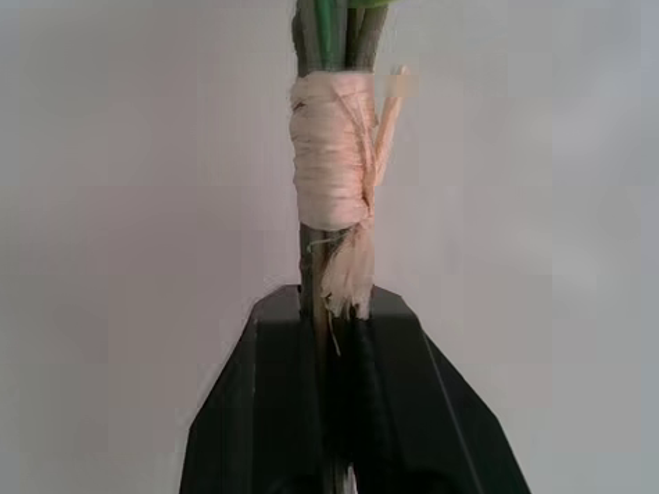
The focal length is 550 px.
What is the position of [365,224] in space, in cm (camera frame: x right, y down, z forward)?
(0.5, -0.3, 7.9)

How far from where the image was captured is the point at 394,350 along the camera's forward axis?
0.228 ft

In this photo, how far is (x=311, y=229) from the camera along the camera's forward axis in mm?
79

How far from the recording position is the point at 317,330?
0.077 metres

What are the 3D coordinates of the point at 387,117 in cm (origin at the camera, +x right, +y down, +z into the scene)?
(0.9, -2.1, 8.8)

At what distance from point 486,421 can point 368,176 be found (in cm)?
3.6

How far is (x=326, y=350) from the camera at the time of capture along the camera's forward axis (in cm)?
7.7

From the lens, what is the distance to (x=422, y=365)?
68 millimetres

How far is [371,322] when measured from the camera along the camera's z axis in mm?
73

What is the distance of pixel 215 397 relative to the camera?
0.065 m

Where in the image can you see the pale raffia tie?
(335, 169)

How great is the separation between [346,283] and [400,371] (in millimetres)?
15

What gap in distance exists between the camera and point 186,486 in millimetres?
59
